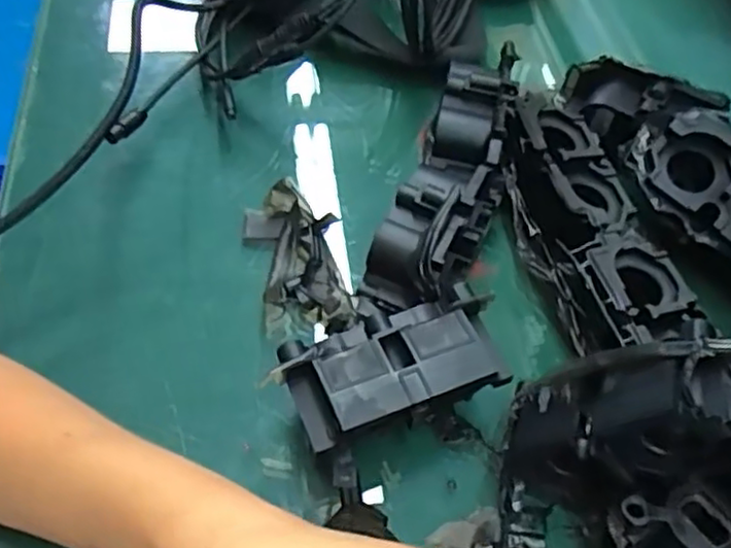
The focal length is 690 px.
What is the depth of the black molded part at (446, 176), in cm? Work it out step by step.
Edge pixels: (510, 42), (387, 313)
Physical size ~ 17.5 cm
Size in pixels = sqrt((510 - 387)**2 + (313 - 42)**2) = 298 px
Distance from the camera = focal length * physical size / size in pixels = 690 * 17.5 / 298 = 40.5 cm
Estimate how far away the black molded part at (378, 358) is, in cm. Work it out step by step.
Edge pixels: (273, 373), (491, 298)
Physical size ~ 11.0 cm
Size in pixels = sqrt((491 - 273)**2 + (373 - 298)**2) = 231 px
Distance from the camera = focal length * physical size / size in pixels = 690 * 11.0 / 231 = 32.9 cm
